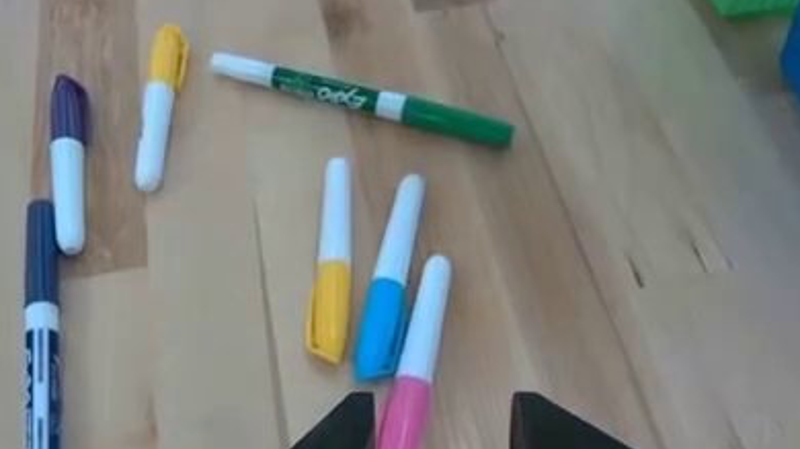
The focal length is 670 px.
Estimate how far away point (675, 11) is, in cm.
31.6
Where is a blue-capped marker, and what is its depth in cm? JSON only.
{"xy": [384, 304], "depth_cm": 23.4}
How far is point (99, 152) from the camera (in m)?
0.280
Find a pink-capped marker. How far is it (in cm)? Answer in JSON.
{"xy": [407, 411], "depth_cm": 21.7}
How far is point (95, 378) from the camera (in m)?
0.234
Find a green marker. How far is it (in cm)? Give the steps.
Position in the image: (392, 105)
Endpoints: (212, 57), (509, 136)
Size in pixels = sqrt((509 - 212)^2 + (136 - 57)^2) = 307 px
Actual size: about 13.5 cm
Distance from the camera = focal length * actual size / size in pixels = 670 * 13.5 / 307 = 29.5 cm
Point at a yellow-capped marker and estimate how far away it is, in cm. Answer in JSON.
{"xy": [169, 52], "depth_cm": 29.3}
